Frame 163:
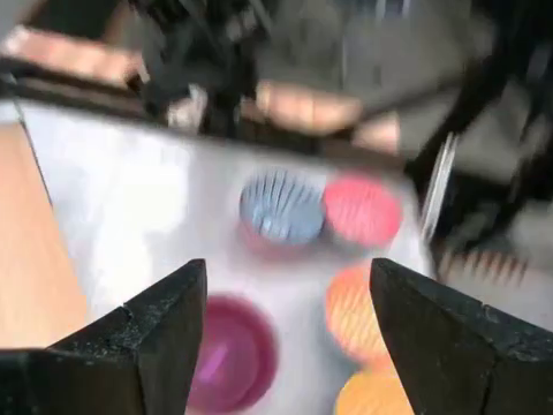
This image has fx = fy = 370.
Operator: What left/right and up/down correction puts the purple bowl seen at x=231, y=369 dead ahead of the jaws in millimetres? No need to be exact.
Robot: left 38; down 249
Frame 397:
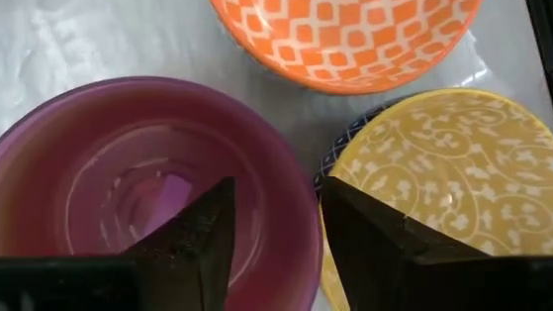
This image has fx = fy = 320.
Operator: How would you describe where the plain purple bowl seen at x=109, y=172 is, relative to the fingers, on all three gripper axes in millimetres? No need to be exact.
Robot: left 64; up 0; forward 13
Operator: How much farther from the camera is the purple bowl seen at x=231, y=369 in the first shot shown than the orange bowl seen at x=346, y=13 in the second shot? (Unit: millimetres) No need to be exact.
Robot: 238
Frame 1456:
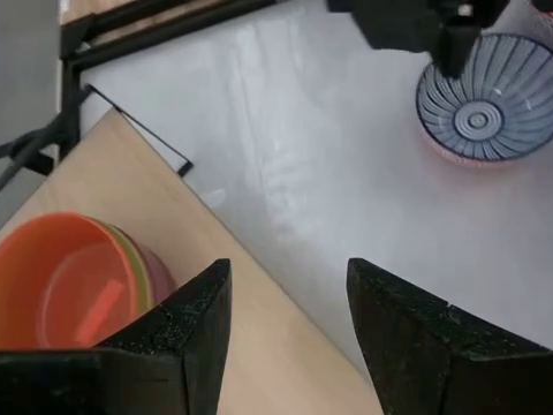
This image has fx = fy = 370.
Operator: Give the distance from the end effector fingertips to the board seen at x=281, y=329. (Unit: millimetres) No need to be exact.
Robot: 138
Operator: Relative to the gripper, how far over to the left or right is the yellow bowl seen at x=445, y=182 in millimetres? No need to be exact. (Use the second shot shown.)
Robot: right 102
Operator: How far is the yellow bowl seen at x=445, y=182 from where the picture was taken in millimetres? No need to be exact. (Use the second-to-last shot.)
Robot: 183
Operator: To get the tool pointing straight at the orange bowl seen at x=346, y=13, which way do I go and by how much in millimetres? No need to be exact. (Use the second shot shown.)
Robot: right 42; up 58
